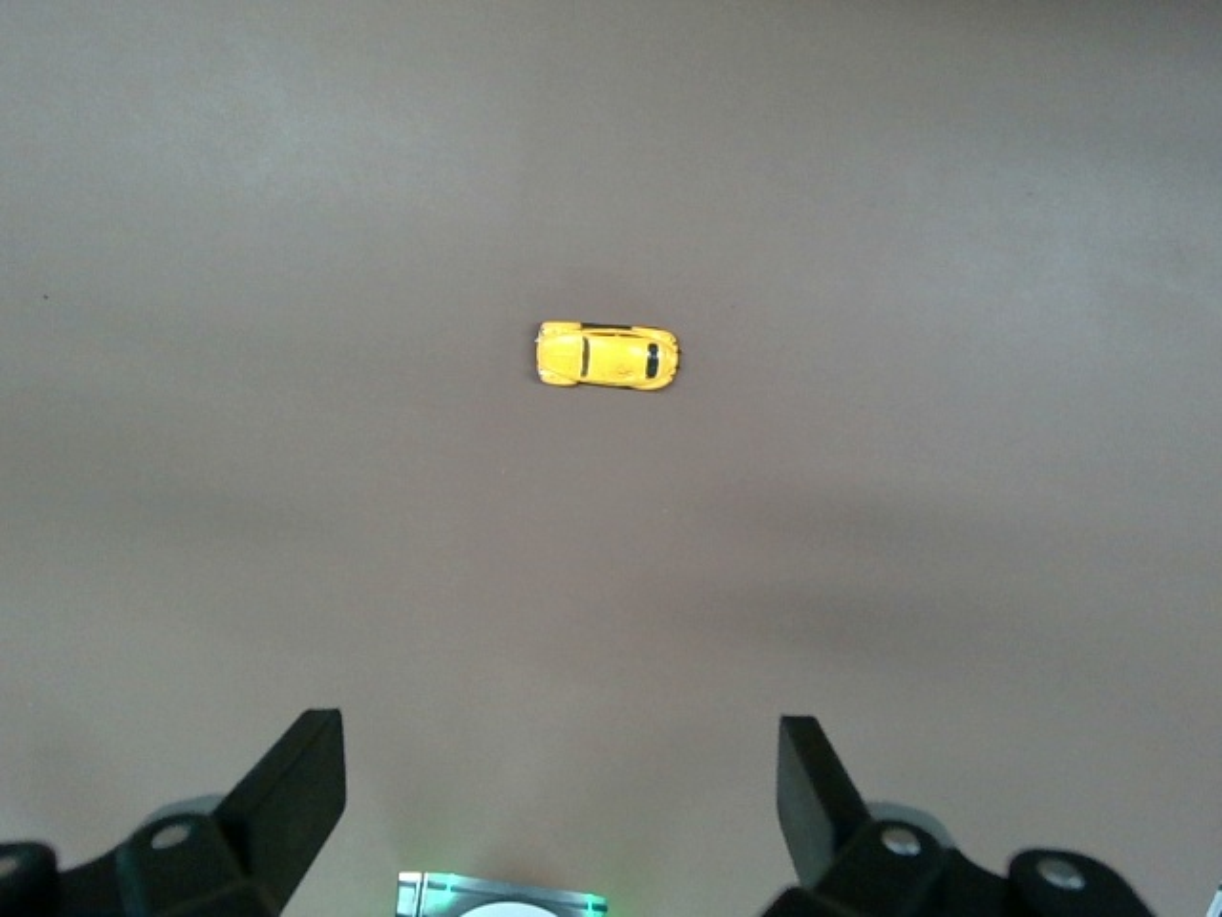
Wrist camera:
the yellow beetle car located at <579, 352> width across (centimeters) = 4.5
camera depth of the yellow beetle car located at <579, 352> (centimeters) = 54.1
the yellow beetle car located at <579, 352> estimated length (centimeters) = 10.5
